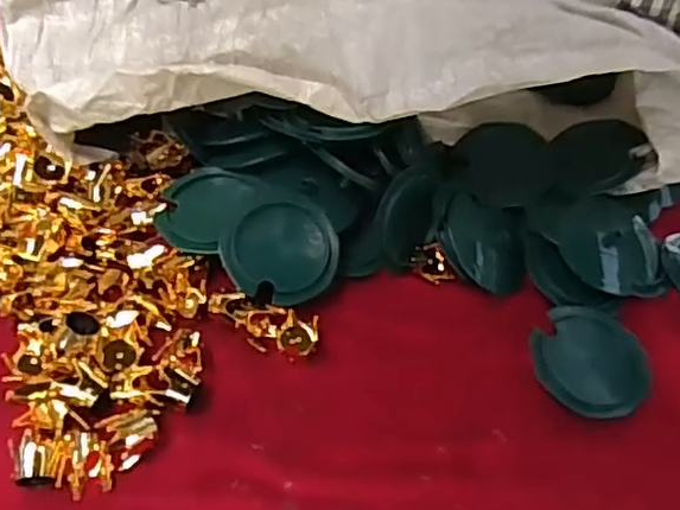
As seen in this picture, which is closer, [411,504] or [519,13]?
[411,504]

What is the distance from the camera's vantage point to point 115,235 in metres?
0.487

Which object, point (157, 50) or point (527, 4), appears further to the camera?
point (157, 50)

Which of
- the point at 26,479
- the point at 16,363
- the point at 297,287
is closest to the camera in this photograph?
the point at 26,479

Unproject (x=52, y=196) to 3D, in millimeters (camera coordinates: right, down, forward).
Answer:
(-199, -41, 503)

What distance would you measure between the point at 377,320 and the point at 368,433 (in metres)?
0.076

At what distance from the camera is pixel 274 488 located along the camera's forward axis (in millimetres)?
396

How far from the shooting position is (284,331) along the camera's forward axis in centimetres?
45.2

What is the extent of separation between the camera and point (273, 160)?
505 millimetres

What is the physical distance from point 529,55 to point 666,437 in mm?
251

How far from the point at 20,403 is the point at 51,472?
0.048 m

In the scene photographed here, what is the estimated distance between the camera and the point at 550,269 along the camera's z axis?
0.491m

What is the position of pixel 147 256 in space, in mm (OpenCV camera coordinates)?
(-126, 1, 476)

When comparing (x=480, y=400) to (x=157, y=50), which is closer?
(x=480, y=400)

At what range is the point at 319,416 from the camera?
423mm

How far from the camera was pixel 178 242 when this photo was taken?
48.4cm

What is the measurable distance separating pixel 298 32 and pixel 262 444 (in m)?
0.267

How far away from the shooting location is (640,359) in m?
0.450

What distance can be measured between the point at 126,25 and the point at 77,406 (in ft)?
0.901

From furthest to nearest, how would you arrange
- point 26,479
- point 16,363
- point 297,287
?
1. point 297,287
2. point 16,363
3. point 26,479

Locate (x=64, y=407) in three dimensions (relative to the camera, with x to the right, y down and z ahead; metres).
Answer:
(-0.153, 0.085, 0.403)

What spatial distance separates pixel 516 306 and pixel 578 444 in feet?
0.318

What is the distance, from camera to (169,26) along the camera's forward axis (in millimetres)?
513
